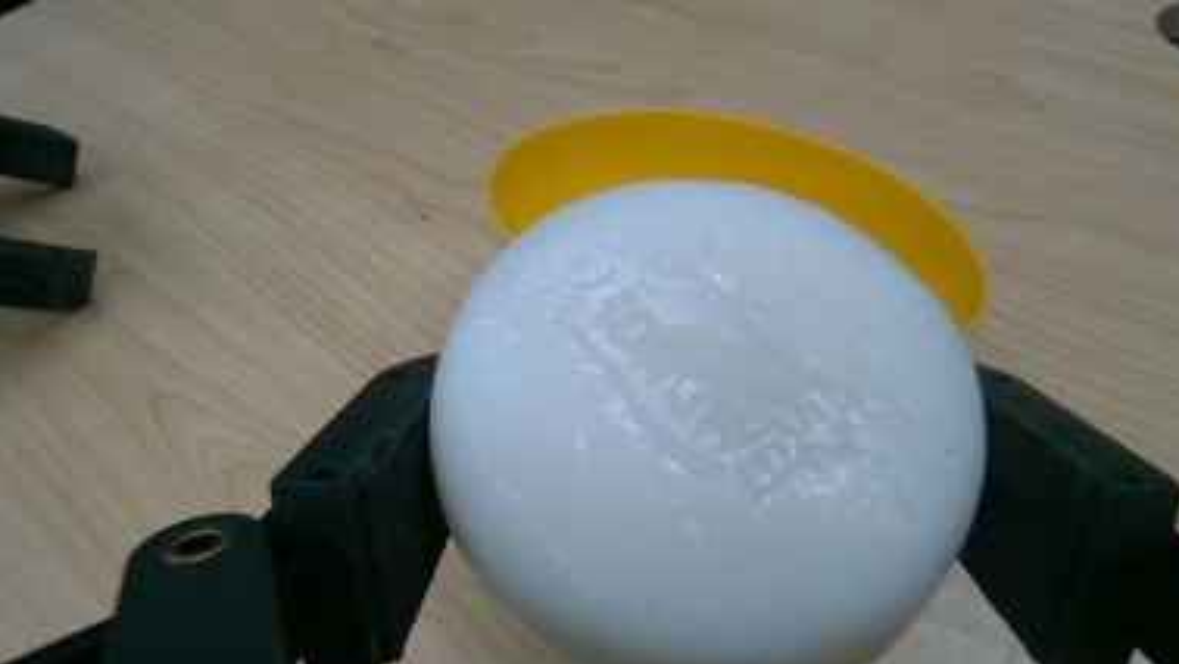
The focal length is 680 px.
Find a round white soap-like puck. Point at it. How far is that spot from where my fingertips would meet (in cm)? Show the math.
Where the fingertips would meet: pixel (685, 413), depth ~ 11.2 cm
Round white soap-like puck: pixel (706, 434), depth ~ 7.1 cm
Forward = object depth - fingertip depth = 7.1 - 11.2 = -4.1 cm
Right of the fingertips ~ -0.1 cm
Down from the fingertips ~ 0.0 cm
Straight-line distance = sqrt(forward**2 + right**2 + down**2) = sqrt((-4.1)**2 + (-0.1)**2 + 0.0**2) = 4.1 cm
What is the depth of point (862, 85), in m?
0.282
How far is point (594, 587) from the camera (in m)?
0.066
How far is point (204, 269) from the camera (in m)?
0.250
